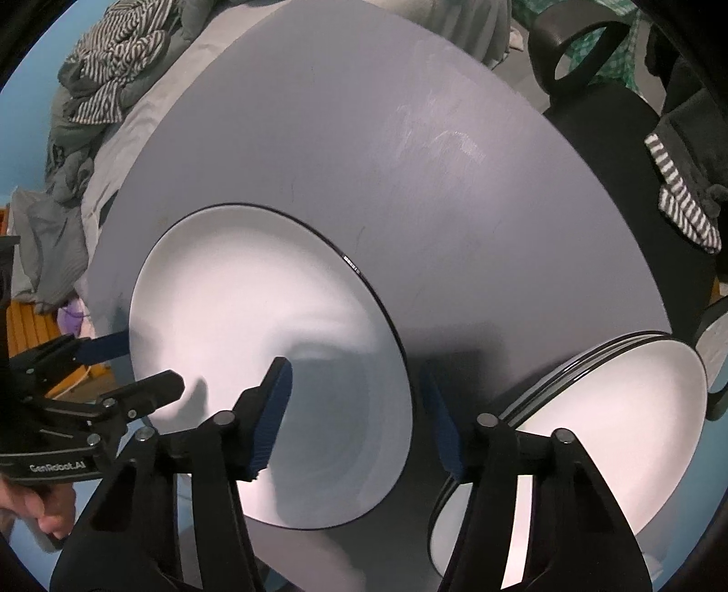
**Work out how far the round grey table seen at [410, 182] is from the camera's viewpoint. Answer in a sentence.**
It's roughly 11.3 cm from the lens.

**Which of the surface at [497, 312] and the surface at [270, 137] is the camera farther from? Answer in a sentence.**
It's the surface at [270, 137].

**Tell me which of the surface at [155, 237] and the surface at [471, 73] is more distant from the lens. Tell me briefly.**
The surface at [155, 237].

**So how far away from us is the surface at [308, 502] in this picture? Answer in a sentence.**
The camera is 11.7 cm from the surface at [308, 502].

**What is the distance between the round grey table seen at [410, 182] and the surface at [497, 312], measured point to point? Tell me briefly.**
Looks like 6.7 cm.

